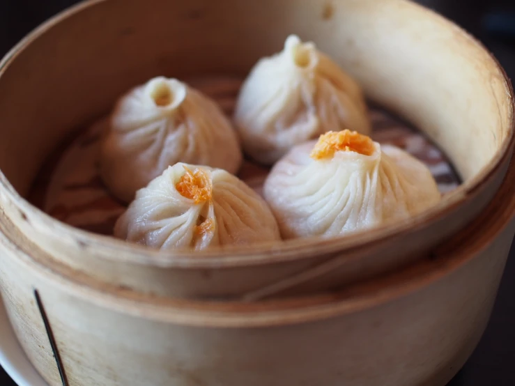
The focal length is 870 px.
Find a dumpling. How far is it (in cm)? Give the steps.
Position in the image: (346, 187)
Endpoints: (265, 192), (433, 178)
Size in the image = √((433 − 265)² + (192 − 178)²) = 169 px
Real size ≈ 5.1 cm
Depth = focal length × real size ÷ size in the image = 870 × 5.1 ÷ 169 = 26.3 cm
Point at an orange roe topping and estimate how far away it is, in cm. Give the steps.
Position in the image: (341, 144)
Endpoints: (313, 148), (372, 141)
Size in the image = √((372 − 313)² + (148 − 141)²) = 59 px
Real size ≈ 1.8 cm
Depth = focal length × real size ÷ size in the image = 870 × 1.8 ÷ 59 = 26.5 cm
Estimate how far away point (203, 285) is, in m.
0.206
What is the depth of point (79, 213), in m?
0.291
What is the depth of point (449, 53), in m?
0.296
